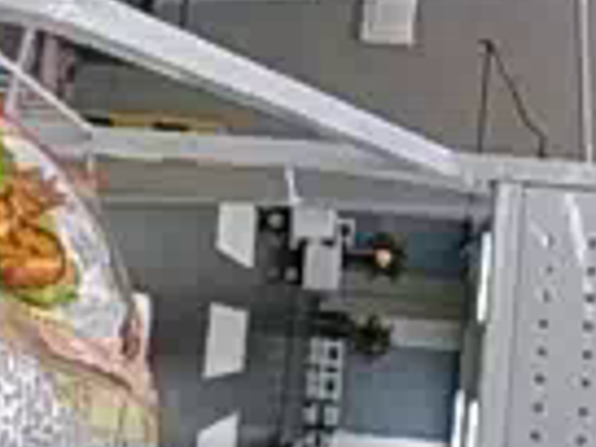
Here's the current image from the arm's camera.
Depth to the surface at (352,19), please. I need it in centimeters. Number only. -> 227.7
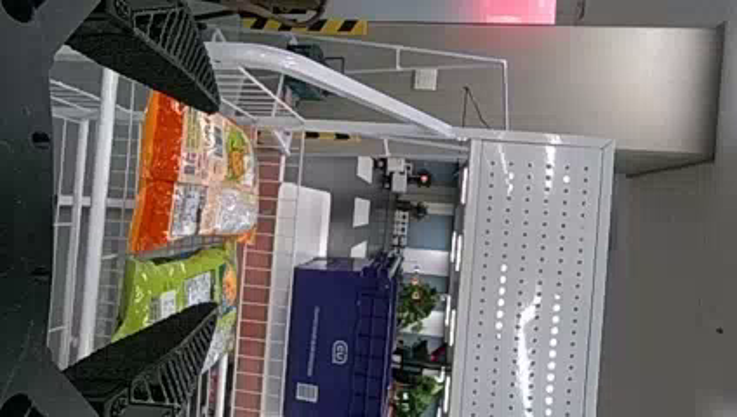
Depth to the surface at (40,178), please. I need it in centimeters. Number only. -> 9.6
